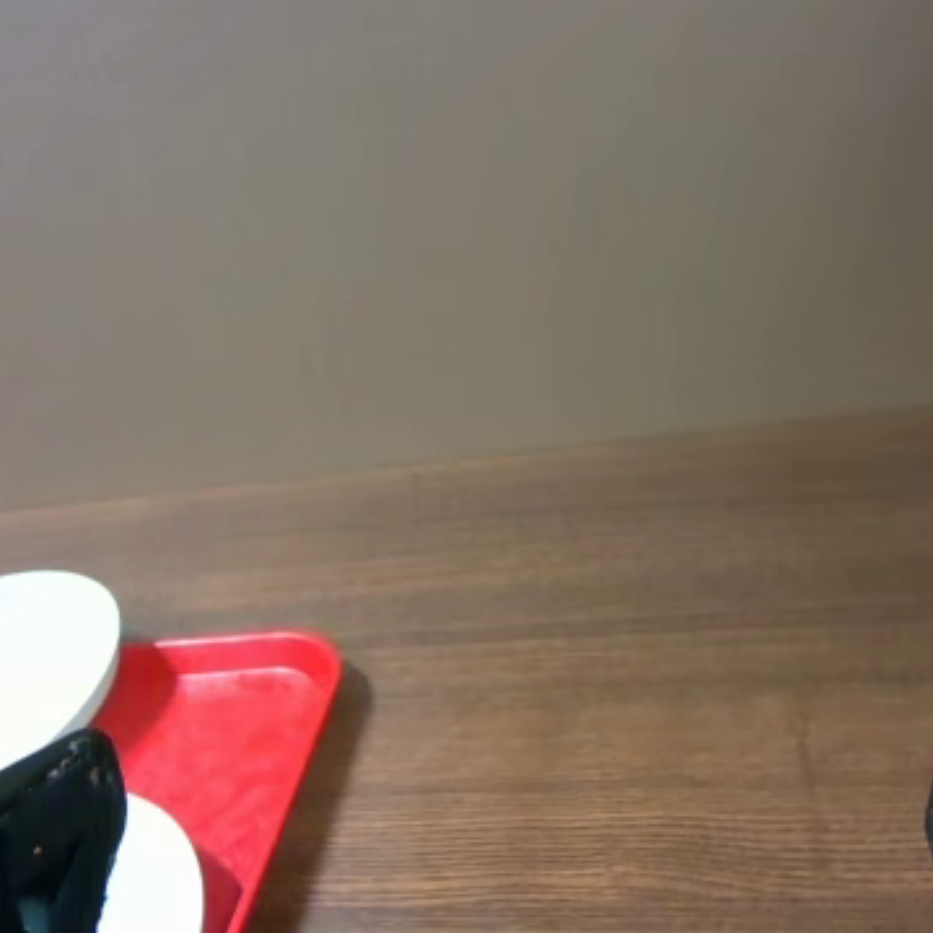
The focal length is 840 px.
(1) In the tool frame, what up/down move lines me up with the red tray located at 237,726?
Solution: 20.7cm down
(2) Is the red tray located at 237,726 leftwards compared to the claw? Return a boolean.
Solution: True
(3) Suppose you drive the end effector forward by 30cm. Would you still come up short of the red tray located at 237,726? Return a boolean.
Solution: False
